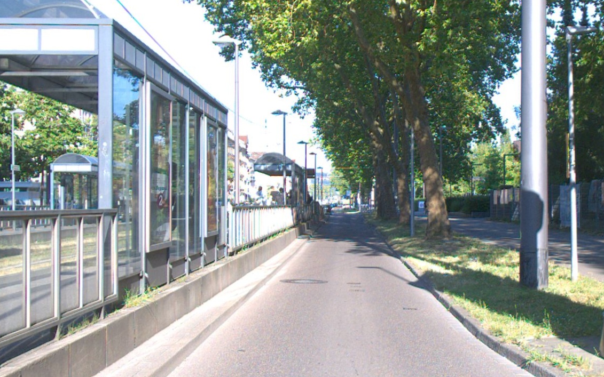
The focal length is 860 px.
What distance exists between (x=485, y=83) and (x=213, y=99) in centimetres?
6095

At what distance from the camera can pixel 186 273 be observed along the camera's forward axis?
12485mm

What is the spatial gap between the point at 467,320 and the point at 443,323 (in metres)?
0.36

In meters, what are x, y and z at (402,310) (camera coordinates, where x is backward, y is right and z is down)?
(-13.31, 1.57, 1.81)

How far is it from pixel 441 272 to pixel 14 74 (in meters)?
11.6

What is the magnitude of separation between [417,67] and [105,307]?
25.5 metres

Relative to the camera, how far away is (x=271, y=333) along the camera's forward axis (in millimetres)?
10587

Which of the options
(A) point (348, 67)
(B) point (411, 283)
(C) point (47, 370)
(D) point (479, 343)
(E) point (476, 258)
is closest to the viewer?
(C) point (47, 370)

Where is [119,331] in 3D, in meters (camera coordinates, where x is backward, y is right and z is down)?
(-7.92, -1.66, 1.24)

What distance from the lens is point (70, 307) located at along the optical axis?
22.7 feet

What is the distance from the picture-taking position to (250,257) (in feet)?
61.1

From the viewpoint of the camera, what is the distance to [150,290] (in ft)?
31.8

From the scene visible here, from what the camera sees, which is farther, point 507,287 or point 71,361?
point 507,287

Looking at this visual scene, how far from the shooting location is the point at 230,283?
15413 millimetres

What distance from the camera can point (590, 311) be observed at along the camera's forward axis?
11511 millimetres

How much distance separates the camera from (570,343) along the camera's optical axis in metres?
9.33

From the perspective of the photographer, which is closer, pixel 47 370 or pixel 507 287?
pixel 47 370

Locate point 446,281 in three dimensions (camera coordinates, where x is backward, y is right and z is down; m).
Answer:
(-16.80, 2.84, 1.74)

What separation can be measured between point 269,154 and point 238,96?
65.5 feet

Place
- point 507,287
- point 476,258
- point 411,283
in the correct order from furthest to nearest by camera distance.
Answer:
point 476,258 → point 411,283 → point 507,287

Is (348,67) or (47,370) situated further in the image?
(348,67)

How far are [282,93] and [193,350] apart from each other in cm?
5054

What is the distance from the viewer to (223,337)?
1024 cm
